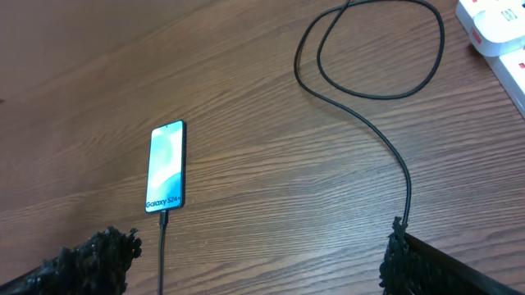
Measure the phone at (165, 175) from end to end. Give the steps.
Actual size: about 15.6 cm
Edges: (164, 209), (167, 123)
Apparent size = sqrt((167 - 164)^2 + (209 - 123)^2) = 86 px
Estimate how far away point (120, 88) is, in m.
0.606
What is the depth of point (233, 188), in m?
0.399
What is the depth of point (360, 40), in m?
0.405
